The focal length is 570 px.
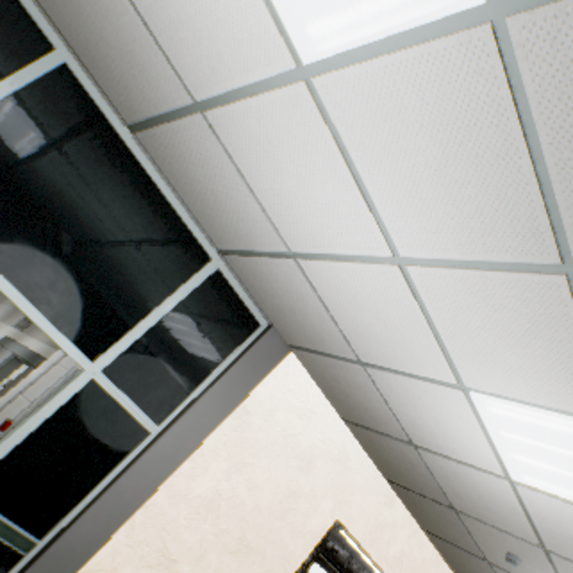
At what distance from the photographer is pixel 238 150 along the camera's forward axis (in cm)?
349

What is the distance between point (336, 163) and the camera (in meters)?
2.90

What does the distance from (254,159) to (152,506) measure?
2774 mm

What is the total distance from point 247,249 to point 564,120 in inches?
107

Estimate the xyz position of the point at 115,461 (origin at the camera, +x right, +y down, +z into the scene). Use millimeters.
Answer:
(-1247, 1334, 4405)

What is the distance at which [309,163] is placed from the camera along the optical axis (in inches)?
121

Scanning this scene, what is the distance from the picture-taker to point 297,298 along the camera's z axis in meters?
4.28

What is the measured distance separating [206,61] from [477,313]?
72.1 inches

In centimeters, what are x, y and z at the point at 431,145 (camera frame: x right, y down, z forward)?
(60, -56, 237)

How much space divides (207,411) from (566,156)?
3504 mm

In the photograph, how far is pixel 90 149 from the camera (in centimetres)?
427

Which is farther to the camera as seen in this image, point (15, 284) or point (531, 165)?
point (15, 284)

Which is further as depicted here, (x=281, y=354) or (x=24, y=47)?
(x=281, y=354)

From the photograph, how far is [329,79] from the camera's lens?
8.43ft

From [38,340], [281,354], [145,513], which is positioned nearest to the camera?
[145,513]

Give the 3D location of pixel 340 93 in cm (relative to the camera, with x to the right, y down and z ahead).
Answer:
(25, -79, 258)

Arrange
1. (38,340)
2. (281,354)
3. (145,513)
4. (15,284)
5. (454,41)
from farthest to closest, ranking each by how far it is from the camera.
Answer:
(38,340) > (281,354) > (145,513) > (15,284) > (454,41)

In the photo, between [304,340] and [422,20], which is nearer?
[422,20]

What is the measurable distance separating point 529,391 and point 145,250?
9.50 ft

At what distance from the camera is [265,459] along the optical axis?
5034mm

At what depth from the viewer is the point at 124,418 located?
443cm

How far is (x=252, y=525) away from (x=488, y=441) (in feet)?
7.90

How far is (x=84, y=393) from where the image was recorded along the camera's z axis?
4.28 meters
